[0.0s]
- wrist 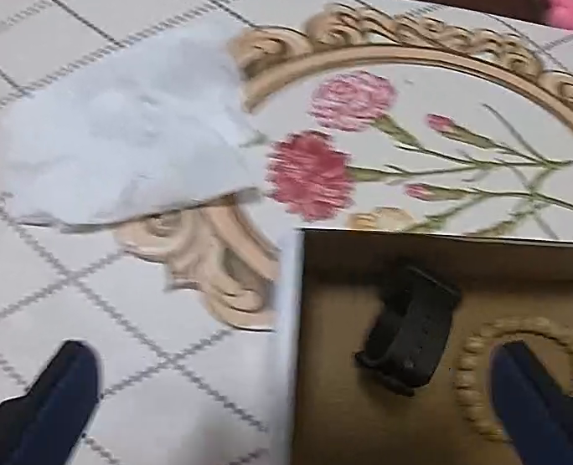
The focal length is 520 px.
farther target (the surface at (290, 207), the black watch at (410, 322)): surface at (290, 207)
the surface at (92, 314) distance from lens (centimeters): 23.0
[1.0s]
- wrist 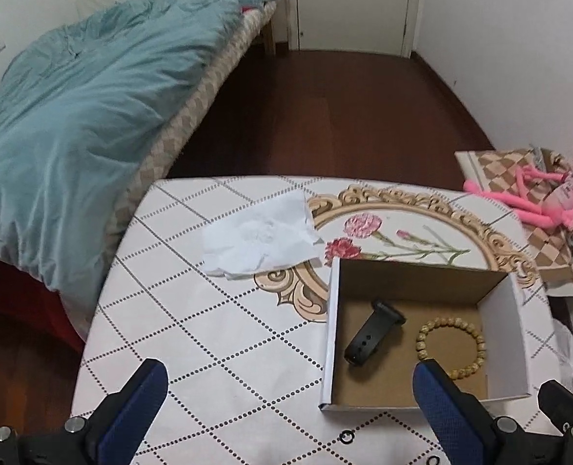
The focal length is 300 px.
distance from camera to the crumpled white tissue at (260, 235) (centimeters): 33.6
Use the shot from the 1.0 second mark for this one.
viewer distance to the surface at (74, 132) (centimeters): 30.1
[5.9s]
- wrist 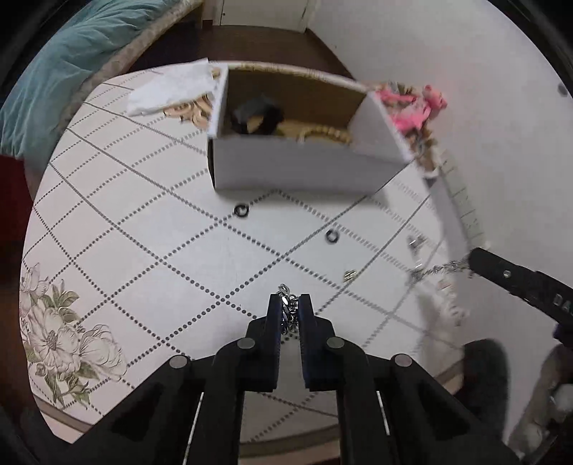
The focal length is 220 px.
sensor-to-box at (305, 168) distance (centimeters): 18.1
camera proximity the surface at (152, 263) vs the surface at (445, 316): surface at (152, 263)
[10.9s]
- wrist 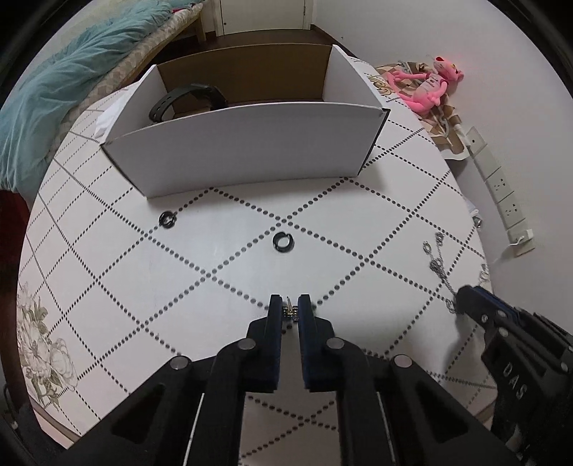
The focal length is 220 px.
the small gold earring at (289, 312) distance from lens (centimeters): 12.8
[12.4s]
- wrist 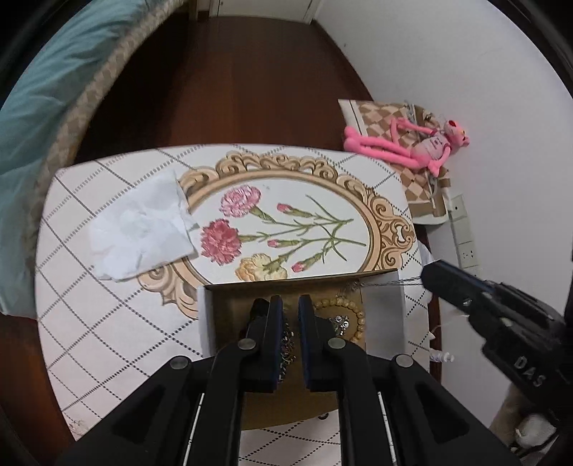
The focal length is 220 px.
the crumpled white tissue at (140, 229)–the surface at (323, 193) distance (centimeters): 21.9
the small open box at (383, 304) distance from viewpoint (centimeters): 20.7
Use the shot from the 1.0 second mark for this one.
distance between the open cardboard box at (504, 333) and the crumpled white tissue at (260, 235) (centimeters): 27.7
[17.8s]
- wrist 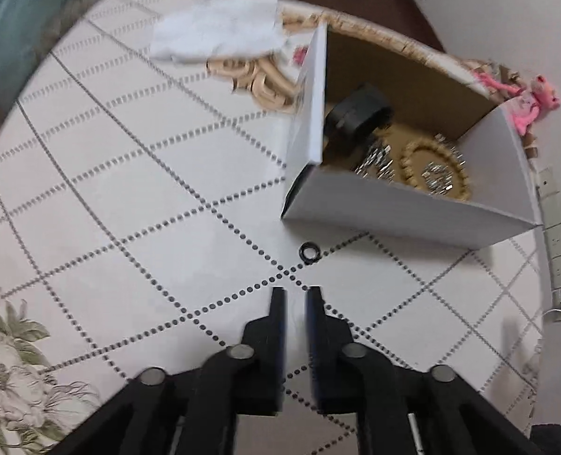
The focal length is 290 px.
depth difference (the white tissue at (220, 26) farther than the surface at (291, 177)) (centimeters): 6.7
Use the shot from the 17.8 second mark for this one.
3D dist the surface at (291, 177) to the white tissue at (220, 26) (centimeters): 18.8
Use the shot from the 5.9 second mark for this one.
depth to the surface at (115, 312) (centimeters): 13.6
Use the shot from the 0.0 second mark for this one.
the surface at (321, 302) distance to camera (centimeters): 23.9
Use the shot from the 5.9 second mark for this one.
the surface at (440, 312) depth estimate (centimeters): 21.5
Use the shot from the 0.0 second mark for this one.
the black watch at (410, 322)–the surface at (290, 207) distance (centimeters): 8.8
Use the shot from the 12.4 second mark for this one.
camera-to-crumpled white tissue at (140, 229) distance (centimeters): 19.3
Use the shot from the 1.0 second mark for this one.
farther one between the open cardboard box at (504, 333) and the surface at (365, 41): surface at (365, 41)
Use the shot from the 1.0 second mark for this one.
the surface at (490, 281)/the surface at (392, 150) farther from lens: surface at (392, 150)
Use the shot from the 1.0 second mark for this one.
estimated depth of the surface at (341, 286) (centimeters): 27.5
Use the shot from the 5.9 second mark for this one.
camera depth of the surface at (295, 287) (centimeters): 18.4
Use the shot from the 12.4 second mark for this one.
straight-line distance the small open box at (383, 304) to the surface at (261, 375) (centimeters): 17.9
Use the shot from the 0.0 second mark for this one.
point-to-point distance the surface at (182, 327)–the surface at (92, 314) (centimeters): 4.4
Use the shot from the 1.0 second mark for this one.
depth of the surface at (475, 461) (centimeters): 5.0
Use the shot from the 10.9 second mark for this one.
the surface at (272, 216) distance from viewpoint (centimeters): 15.1
